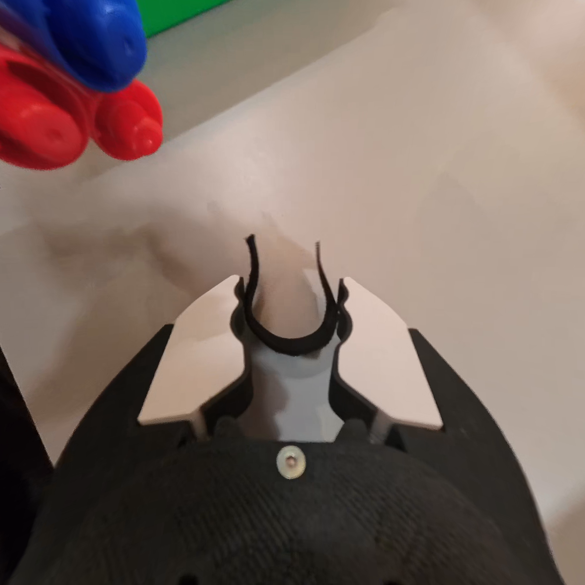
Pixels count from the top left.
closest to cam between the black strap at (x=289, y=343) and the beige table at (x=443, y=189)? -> the black strap
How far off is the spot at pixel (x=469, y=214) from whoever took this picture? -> 6.9 inches
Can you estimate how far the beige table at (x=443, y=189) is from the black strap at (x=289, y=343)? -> 6.2 inches
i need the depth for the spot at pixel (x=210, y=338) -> 3.4 inches
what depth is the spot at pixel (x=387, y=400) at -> 2.6 inches
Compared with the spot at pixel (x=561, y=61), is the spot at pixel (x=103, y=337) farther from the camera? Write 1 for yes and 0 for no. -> 0
